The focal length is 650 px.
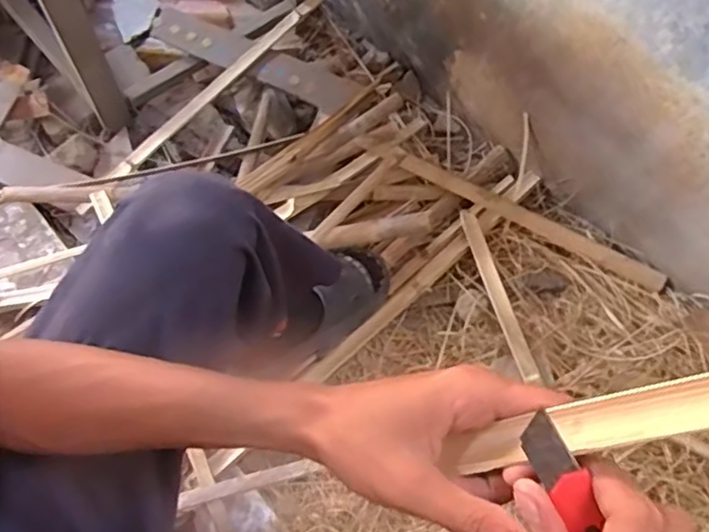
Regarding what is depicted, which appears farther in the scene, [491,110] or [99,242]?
[491,110]

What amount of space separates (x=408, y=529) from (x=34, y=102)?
2.924ft

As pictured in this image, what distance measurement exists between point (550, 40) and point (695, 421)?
70.8cm

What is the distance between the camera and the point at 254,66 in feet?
3.56

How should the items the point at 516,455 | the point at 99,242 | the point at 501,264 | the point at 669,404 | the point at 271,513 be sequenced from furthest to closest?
the point at 501,264 > the point at 271,513 > the point at 99,242 > the point at 516,455 > the point at 669,404

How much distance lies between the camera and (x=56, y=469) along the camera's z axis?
49.1 cm

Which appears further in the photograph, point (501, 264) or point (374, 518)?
point (501, 264)

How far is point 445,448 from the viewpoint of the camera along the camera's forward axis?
0.34 meters

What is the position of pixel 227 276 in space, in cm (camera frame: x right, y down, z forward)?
(-9.4, 0.7, 47.3)

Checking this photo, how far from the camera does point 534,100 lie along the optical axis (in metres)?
0.97

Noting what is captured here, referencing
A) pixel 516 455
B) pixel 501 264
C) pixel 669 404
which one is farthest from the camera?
pixel 501 264

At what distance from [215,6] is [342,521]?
92.9 cm

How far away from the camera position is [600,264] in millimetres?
1023

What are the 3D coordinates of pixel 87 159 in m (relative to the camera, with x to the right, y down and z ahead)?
(-0.451, -0.180, 1.072)

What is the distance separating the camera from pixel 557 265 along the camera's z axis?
3.364 ft

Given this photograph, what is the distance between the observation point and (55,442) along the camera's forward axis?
16.53 inches

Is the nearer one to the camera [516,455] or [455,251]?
[516,455]

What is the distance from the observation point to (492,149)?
3.586 feet

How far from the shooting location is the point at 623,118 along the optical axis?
858 millimetres

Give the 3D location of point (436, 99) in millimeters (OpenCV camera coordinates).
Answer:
(143, -293, 1147)

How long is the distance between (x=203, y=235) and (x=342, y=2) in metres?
0.86

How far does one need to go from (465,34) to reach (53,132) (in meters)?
0.69

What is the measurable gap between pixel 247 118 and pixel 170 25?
21.4 cm
